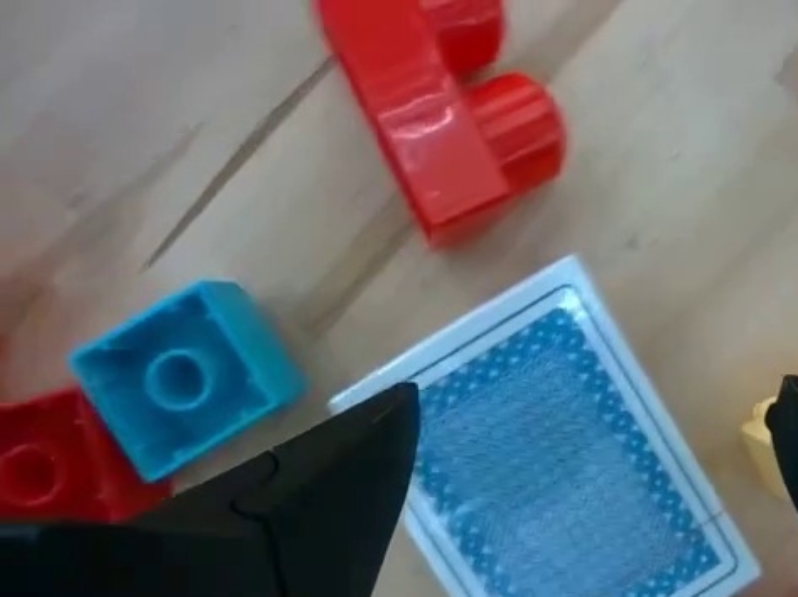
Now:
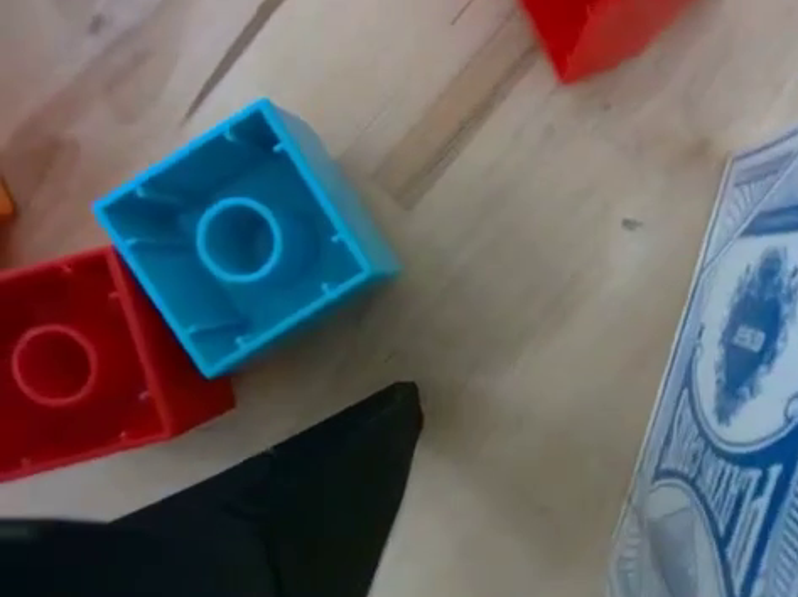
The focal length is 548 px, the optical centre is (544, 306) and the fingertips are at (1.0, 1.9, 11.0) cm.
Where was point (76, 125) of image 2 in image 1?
[54, 277]
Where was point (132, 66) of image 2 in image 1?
[102, 233]
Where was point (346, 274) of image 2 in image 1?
[258, 404]
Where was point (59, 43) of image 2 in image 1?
[48, 216]
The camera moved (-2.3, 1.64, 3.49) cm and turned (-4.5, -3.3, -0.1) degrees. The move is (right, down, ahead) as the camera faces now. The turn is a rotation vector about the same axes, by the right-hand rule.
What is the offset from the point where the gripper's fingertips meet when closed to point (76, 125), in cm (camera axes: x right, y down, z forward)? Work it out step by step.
Match in image 1: (54, 277)
Lens distortion: small
With the camera's turn undone = (54, 277) rotated by (4.5, 3.3, 0.1) degrees = (105, 235)
Parallax in y = 235 - 125 = 110 px
Pixels from centre = 235 - 306 = -71 px
Depth = (focal length · move down - pixels from centre · move ahead) / parallax = (548 · 1.64 - (-71) · 3.49) / 110 = (898.72 - (-247.79)) / 110 = 1146.51 / 110 = 10.4 cm
Right of the camera = (x - centre x) · depth / focal length = (76 - 544) · 10.4 / 548 = -8.9 cm
Down from the camera = (y - centre y) · depth / focal length = (125 - 306) · 10.4 / 548 = -3.4 cm
From the fingertips = (right, down, depth) - fingertips = (-8.9, -3.4, 10.4) - (1.0, 1.9, 11.0) = (-9.9, -5.3, -0.6) cm
Between the fingers? no
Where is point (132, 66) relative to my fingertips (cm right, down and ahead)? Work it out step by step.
Match in image 1: (102, 233)
Lens distortion: small
With the camera's turn undone = (102, 233) rotated by (4.5, 3.3, 0.1) degrees = (147, 192)
Parallax in y = 192 - 66 = 126 px
Pixels from centre = 192 - 306 = -114 px
Depth = (focal length · move down - pixels from centre · move ahead) / parallax = (548 · 1.64 - (-114) · 3.49) / 126 = (898.72 - (-397.86)) / 126 = 1296.58 / 126 = 10.3 cm
Right of the camera ≈ -7.9 cm
Down from the camera ≈ -4.6 cm
From the fingertips = (right, down, depth) - fingertips = (-7.9, -4.6, 10.3) - (1.0, 1.9, 11.0) = (-8.9, -6.5, -0.7) cm
Between the fingers? no
